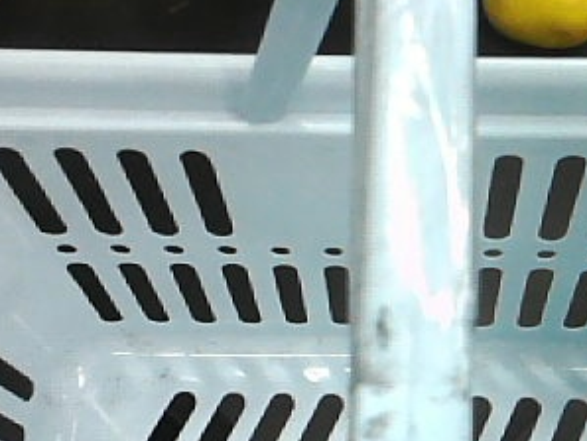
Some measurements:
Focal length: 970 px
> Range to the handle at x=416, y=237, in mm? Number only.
104
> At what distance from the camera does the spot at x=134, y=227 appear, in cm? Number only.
30.0
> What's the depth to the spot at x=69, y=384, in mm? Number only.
358
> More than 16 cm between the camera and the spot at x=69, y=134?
yes
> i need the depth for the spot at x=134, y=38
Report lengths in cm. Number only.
64.3
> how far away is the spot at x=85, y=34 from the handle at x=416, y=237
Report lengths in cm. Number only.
57.5
